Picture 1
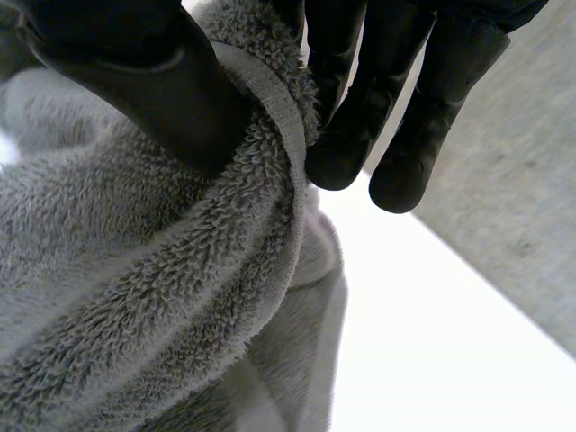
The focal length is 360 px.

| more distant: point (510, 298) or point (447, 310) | point (510, 298) |
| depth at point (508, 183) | 52 centimetres |
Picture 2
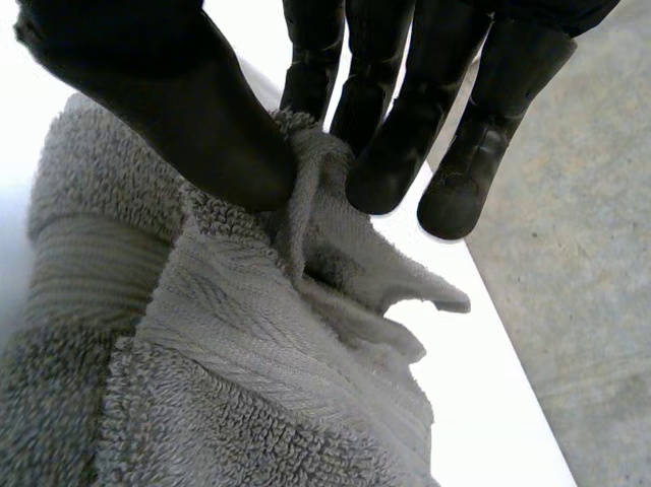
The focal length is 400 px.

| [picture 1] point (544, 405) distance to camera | 36 centimetres |
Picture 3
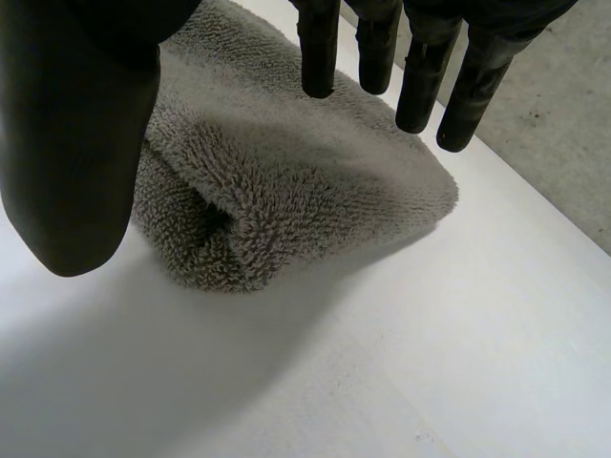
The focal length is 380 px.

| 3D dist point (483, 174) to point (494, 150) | 15 centimetres |
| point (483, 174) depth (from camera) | 49 centimetres |
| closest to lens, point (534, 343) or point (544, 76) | point (534, 343) |
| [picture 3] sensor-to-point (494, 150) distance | 61 centimetres |
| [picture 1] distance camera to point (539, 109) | 49 centimetres |
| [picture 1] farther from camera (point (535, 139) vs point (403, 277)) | point (535, 139) |
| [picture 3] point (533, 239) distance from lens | 41 centimetres |
